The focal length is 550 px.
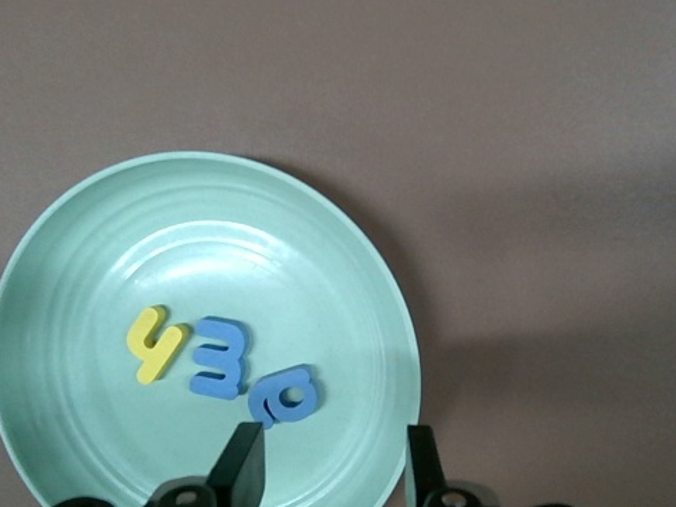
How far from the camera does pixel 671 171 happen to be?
0.23 metres

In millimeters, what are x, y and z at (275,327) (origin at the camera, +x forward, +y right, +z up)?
(260, -29, -35)

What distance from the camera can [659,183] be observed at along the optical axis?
0.23m

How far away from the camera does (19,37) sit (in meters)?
0.27

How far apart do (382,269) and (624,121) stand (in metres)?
0.13

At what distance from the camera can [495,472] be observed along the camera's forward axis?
255 mm

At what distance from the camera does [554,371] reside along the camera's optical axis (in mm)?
247

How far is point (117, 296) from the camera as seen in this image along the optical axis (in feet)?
0.89

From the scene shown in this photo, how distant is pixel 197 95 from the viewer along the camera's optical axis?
262 mm

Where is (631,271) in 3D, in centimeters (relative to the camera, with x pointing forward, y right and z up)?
(23.8, 13.3, -0.8)

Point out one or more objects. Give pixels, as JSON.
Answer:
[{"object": "green plate", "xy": [195, 469]}]

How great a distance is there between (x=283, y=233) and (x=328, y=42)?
0.09m

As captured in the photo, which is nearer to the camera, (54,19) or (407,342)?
(407,342)

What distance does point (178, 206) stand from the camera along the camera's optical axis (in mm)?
258

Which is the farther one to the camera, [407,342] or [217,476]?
[407,342]

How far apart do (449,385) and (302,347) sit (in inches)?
2.84

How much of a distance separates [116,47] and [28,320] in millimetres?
137
